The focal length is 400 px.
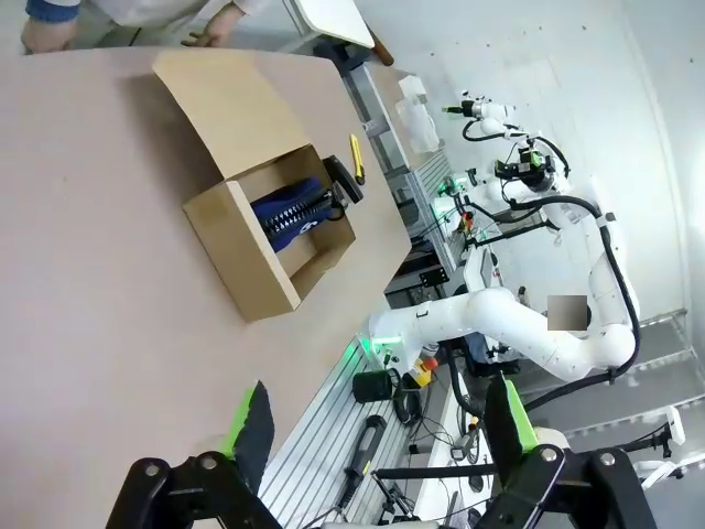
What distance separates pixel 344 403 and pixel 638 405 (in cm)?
299.7

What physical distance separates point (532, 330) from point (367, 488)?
561 millimetres

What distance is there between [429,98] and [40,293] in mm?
3379

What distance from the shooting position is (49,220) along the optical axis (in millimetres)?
316

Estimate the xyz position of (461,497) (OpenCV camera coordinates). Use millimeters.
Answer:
(342, 724, 1109)

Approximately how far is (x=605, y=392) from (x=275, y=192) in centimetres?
348.8

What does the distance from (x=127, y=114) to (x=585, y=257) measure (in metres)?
3.758

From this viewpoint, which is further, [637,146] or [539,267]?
[539,267]

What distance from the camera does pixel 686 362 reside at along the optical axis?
2.613m

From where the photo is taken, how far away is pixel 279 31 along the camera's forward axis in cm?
128.8

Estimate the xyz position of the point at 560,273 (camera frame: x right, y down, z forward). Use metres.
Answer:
(1.955, 0.024, 3.454)

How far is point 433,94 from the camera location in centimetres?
314.4

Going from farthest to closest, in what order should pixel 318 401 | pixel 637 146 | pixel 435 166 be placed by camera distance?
pixel 637 146 > pixel 435 166 > pixel 318 401

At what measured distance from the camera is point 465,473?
66.8 cm

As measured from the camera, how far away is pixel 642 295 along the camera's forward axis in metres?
3.182

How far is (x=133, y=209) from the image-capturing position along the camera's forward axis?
1.356ft

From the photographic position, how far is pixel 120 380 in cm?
35.1

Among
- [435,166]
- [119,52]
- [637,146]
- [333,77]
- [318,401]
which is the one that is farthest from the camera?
[637,146]

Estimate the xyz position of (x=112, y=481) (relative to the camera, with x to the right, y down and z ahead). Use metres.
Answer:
(-0.237, 0.206, 0.304)

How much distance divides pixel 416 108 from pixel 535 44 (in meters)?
1.638

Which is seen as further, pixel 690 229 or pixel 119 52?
pixel 690 229

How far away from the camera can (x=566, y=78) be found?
2.665m

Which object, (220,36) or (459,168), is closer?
(220,36)
